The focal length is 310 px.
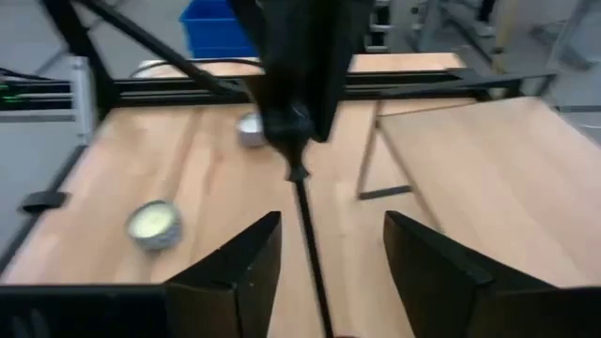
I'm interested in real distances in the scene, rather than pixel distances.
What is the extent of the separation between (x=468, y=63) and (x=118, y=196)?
267.7 centimetres

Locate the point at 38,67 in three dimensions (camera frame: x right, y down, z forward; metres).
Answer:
(-2.109, -0.833, 2.415)

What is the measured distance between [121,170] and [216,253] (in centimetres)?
49.6

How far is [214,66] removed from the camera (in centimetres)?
70.8

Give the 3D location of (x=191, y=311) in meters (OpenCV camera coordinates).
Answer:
(-0.015, 0.019, 0.041)

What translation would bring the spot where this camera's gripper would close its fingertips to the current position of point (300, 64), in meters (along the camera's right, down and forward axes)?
(-0.011, -0.059, 0.005)

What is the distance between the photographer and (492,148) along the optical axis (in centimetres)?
29.6

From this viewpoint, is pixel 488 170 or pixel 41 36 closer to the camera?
pixel 488 170

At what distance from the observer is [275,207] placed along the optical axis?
43.3cm

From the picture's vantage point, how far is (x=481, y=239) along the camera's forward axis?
23.1 cm

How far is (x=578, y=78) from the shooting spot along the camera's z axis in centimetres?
220.6

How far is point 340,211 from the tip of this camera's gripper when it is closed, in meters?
0.323

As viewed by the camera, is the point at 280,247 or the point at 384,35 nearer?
the point at 280,247

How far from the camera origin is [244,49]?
83.18 inches

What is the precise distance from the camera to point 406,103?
0.594 m

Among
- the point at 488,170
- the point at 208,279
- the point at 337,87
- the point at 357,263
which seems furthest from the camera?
the point at 357,263

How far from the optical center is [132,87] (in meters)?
0.619

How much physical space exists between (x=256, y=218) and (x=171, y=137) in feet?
0.797

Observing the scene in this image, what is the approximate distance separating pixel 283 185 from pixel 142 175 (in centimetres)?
22.6

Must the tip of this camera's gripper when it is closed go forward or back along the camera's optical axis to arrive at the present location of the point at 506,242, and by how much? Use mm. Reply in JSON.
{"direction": "forward", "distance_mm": 119}

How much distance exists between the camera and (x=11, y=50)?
2.618 m

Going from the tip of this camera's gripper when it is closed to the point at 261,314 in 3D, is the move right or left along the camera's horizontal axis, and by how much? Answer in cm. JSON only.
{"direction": "left", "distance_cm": 2.1}

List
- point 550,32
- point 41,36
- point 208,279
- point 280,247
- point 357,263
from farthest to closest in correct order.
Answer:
1. point 41,36
2. point 550,32
3. point 357,263
4. point 280,247
5. point 208,279

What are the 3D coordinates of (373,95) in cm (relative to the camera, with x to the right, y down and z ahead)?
(14.0, -15.0, 60.2)

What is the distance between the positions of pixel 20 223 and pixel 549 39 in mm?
3478

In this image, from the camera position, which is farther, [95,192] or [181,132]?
[181,132]

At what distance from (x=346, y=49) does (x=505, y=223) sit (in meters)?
0.210
